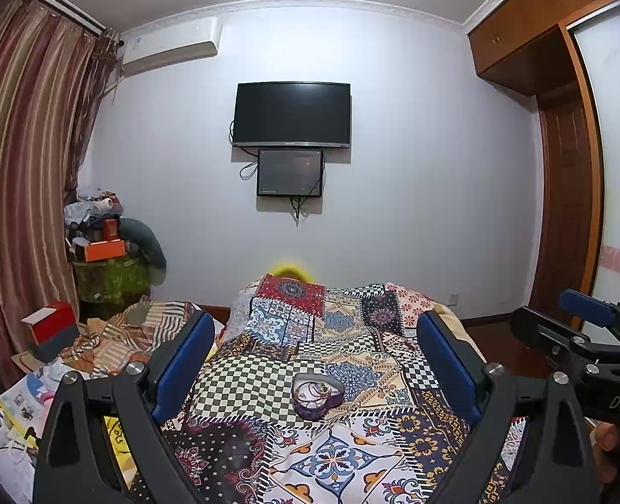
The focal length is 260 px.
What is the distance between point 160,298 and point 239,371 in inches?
63.61

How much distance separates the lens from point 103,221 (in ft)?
3.98

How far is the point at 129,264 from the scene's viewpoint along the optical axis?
4.674ft

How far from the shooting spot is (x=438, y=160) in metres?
1.57

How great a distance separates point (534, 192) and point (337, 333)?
6.989 feet

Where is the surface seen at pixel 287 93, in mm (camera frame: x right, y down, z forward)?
(-144, -979, 1428)

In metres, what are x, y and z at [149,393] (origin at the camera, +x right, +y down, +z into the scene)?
(-0.056, 0.051, 0.071)

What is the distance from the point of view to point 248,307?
824 millimetres

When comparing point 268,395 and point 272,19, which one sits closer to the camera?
point 268,395

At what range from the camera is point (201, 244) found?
1.68m

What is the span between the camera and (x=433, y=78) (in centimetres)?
144.9

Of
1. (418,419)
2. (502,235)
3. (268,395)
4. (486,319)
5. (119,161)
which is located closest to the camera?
(418,419)

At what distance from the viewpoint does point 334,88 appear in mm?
1422

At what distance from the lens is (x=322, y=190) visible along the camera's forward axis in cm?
161.9

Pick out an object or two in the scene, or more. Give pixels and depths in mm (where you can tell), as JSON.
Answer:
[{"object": "brown wooden wardrobe", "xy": [560, 144]}, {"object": "patchwork quilt", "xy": [328, 458], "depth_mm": 275}, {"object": "smaller dark screen", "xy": [290, 173], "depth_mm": 1525}, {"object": "small purple heart-shaped box", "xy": [317, 394], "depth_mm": 439}, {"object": "black television", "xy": [292, 113], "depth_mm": 1455}]

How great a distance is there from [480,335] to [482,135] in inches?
60.83

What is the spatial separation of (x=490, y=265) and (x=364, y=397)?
6.119 ft

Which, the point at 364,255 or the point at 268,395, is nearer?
the point at 268,395
